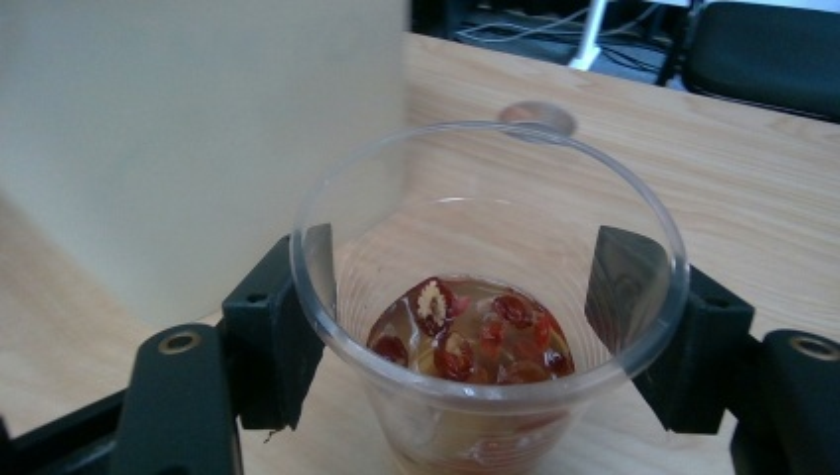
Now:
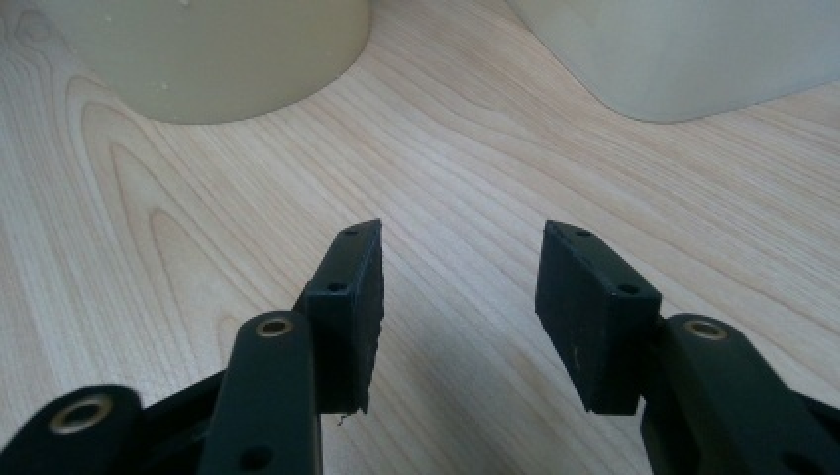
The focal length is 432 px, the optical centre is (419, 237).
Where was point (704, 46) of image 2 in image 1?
[143, 273]
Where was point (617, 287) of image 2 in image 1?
on the gripper
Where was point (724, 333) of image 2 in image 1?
on the gripper
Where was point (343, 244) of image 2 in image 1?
on the gripper
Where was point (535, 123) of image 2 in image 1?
[42, 356]
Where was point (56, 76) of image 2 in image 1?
out of view
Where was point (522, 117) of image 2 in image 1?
[30, 351]
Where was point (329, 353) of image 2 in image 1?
on the gripper
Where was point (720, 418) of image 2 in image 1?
on the gripper
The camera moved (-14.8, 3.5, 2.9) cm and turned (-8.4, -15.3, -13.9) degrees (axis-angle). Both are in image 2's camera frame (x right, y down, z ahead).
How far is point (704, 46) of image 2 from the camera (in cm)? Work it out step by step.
Match in image 1: (143, 273)
Lens distortion: small
Corrected for the turn = (143, 273) rotated by (8.4, 15.3, 13.9) degrees = (289, 162)
Shift in x = 289 − 704 = -415 px
Pixels from centre = 289 − 419 = -130 px
Depth = (focal length × move right − pixels from centre × move ahead) / shift = (432 × (-14.8) − (-130) × 2.9) / (-415) = (-6393.6 − (-377)) / (-415) = -6016.6 / (-415) = 14.5 cm
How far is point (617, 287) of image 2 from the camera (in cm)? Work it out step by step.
Match in image 1: it moves with the camera, so can't triangulate
Depth ≈ 7.2 cm
